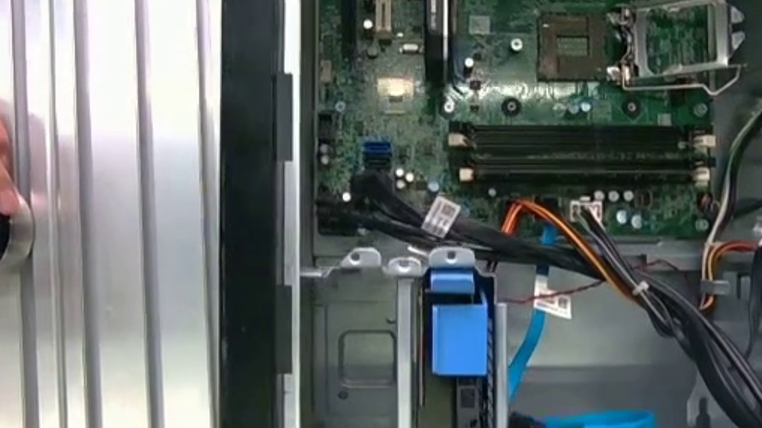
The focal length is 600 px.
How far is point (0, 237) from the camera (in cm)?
35.8
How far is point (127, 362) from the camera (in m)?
0.380
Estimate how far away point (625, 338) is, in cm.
38.4
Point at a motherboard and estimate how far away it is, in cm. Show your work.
Pixel: (517, 32)
Edge pixels: (321, 53), (726, 61)
Span in the image = √((726 − 321)² + (61 − 53)²) = 405 px
Physical span ≈ 24.2 cm
Depth = focal length × physical span ÷ span in the image = 600 × 24.2 ÷ 405 = 35.9 cm
